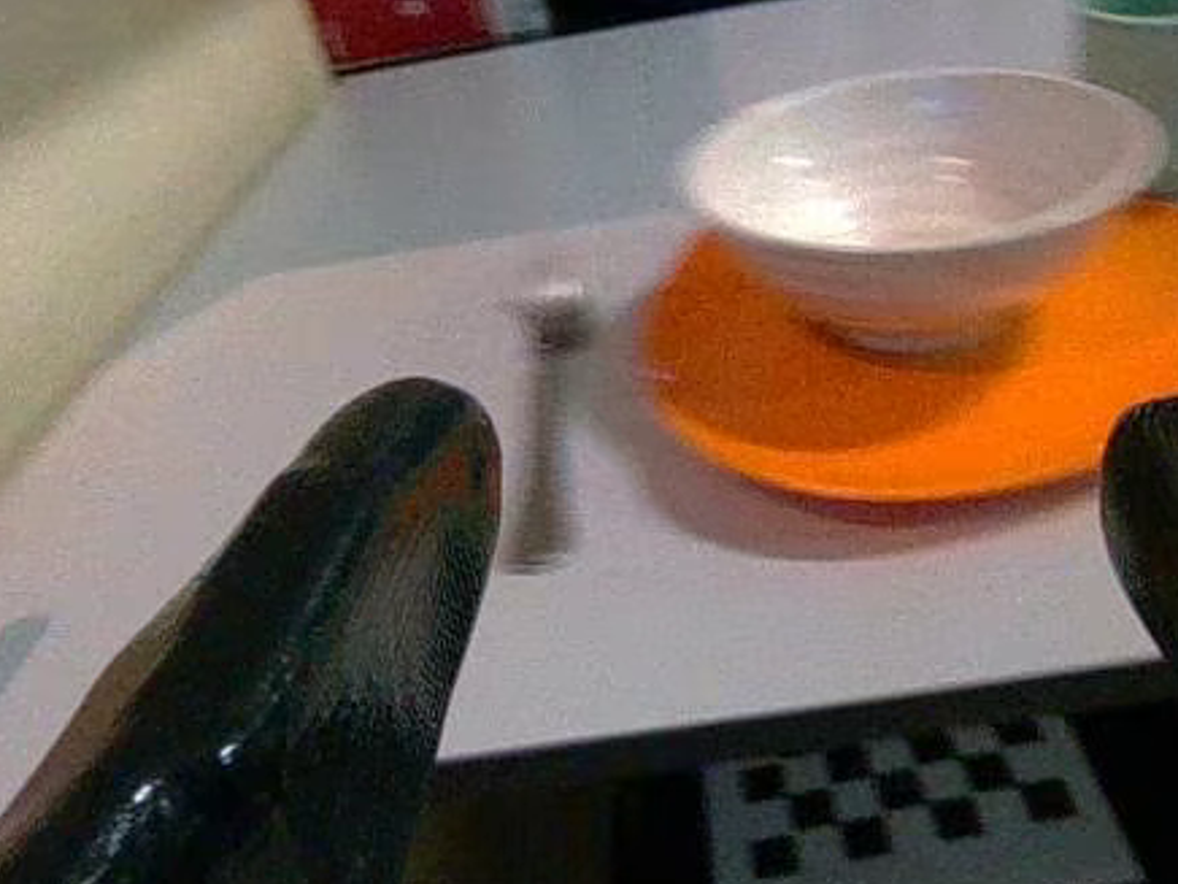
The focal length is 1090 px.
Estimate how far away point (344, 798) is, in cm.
6.6
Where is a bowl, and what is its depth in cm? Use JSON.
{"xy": [914, 204], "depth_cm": 40.7}
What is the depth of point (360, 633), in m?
0.068
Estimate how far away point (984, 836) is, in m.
0.708
